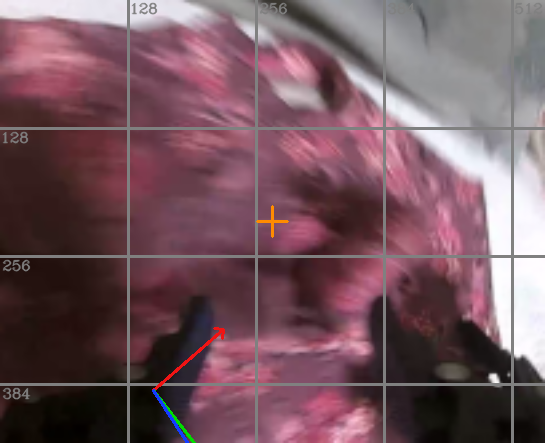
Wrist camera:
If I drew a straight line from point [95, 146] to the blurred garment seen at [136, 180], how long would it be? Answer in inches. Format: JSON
{"value_in": 1.2}
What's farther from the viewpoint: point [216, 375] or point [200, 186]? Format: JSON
{"value": "point [200, 186]"}
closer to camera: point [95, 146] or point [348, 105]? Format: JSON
{"value": "point [95, 146]"}
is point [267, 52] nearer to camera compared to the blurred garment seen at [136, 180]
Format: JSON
{"value": false}
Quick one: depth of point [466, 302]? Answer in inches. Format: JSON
{"value_in": 10.2}
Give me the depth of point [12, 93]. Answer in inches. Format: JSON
{"value_in": 5.7}
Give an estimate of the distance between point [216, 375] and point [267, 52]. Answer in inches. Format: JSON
{"value_in": 8.5}
